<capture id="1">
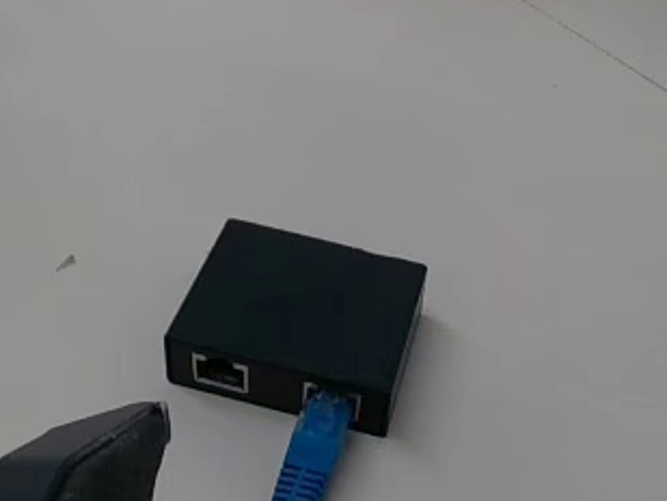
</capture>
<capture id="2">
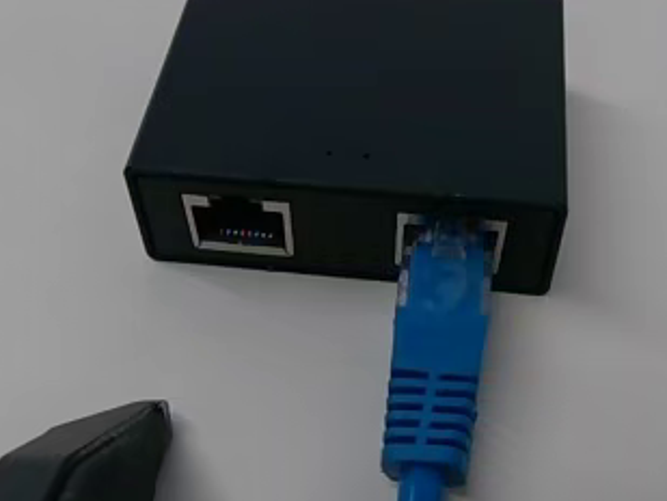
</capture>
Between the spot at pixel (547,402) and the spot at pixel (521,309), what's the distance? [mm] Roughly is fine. Around 15 millimeters.
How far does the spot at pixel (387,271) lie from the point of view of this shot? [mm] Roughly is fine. Roughly 118 millimeters.
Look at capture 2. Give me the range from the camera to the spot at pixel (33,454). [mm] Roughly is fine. Depth: 74 millimeters.
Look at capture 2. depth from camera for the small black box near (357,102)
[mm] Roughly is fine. The depth is 116 millimeters.
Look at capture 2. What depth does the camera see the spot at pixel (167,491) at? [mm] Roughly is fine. The depth is 100 millimeters.
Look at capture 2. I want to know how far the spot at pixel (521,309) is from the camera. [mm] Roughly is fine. Roughly 115 millimeters from the viewpoint.
